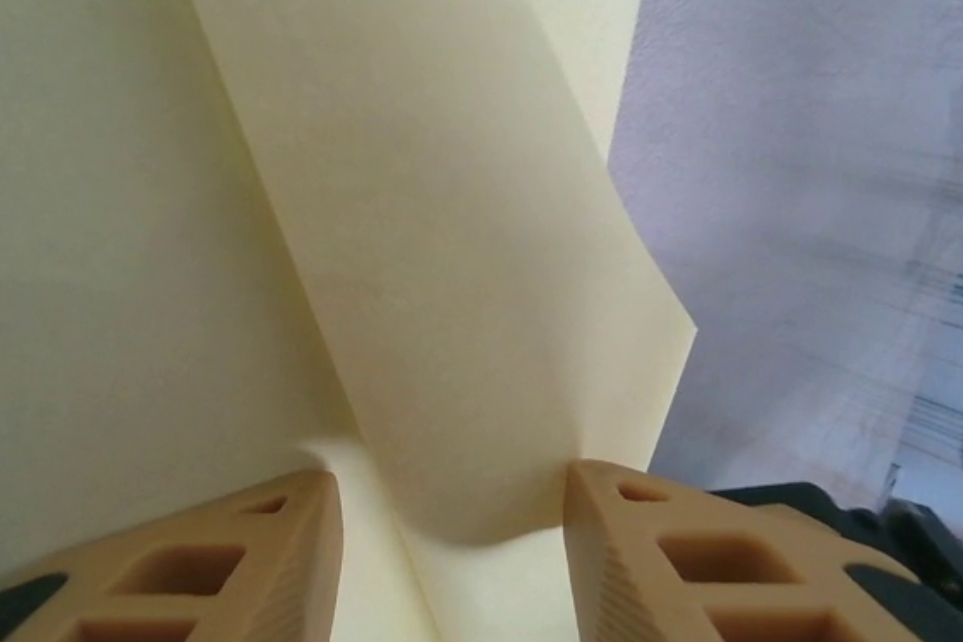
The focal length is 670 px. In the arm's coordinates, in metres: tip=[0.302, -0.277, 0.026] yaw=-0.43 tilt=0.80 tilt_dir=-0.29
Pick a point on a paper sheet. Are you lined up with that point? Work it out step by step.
Paper sheet: pixel (414, 220)
Where the gripper would land, going straight down: (402, 463)
Offset right in the image ≈ 0.003 m
Offset up in the image ≈ 0.037 m
Image right, in the arm's axes = (cos(yaw), sin(yaw)) = (cos(-0.43), sin(-0.43)) = (0.909, -0.417)
Image up, in the arm's axes = (-sin(yaw), cos(yaw)) = (0.417, 0.909)
Move = offset right * image right + offset up * image up = 0.003 * (0.909, -0.417) + 0.037 * (0.417, 0.909) = (0.018, 0.032) m
Goal = tip + move = (0.302, -0.277) + (0.018, 0.032) = (0.320, -0.245) m
Distance to move = sqrt(0.018^2 + 0.032^2) = 0.037 m
Lined up (within 0.02 m)? 0.037 >= 0.02, so no
